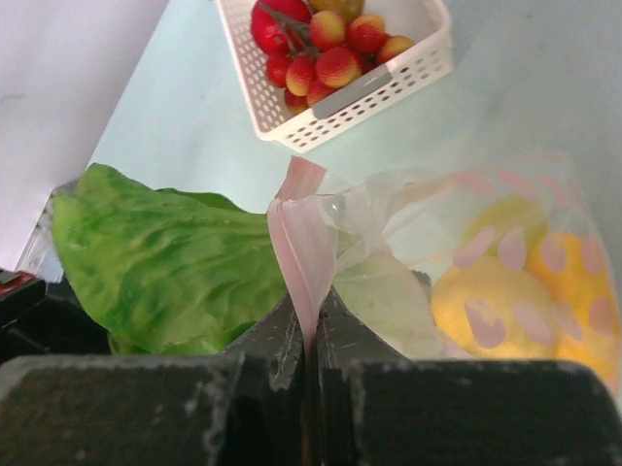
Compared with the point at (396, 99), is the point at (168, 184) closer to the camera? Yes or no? No
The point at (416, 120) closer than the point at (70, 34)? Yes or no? Yes
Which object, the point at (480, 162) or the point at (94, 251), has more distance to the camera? The point at (480, 162)
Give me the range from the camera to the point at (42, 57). 61.4 cm
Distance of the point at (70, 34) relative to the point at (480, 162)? 61.7 cm
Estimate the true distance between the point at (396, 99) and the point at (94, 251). 36.8 cm
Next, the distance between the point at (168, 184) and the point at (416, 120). 35.7 cm
